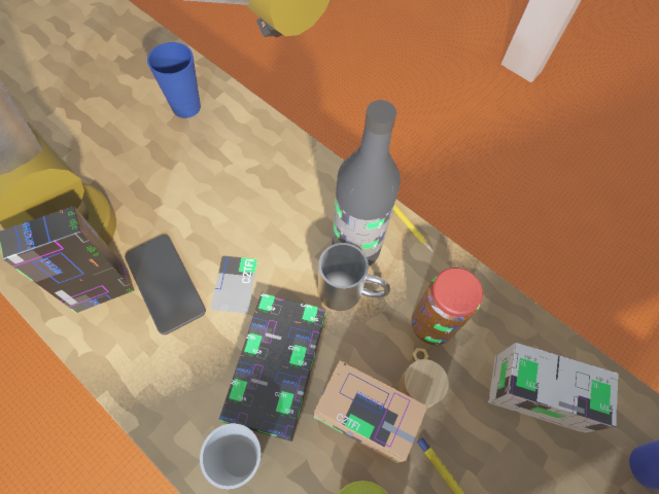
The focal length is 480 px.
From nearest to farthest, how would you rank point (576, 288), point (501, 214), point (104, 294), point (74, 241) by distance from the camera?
point (74, 241) → point (104, 294) → point (576, 288) → point (501, 214)

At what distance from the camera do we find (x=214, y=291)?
70.5 cm

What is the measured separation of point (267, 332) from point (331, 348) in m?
0.10

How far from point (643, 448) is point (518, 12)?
1998 mm

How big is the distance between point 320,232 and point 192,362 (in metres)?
0.27

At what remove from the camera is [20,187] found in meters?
0.56

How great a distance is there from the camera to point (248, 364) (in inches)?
24.57

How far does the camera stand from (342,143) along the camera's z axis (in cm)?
175.2

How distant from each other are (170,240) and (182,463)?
31.3 centimetres

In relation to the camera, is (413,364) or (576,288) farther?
(576,288)

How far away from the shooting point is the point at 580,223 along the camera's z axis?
5.370ft

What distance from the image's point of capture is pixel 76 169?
791 mm

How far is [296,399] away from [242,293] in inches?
7.05

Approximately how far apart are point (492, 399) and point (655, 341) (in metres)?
1.14

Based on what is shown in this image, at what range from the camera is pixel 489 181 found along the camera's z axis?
1.70 m

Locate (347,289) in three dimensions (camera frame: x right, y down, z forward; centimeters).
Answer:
(2.3, 5.5, 62.4)

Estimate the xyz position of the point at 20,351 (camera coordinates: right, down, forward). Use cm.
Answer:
(-88.6, 29.9, 138.8)

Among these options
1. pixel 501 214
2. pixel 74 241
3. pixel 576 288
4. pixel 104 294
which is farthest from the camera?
pixel 501 214

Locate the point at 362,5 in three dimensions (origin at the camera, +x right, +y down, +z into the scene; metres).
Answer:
(0.144, -1.037, 2.081)

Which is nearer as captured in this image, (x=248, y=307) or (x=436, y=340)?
(x=436, y=340)

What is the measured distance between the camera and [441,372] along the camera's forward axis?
2.039ft

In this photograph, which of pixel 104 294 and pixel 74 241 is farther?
pixel 104 294

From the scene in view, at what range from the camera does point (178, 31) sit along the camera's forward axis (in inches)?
77.78
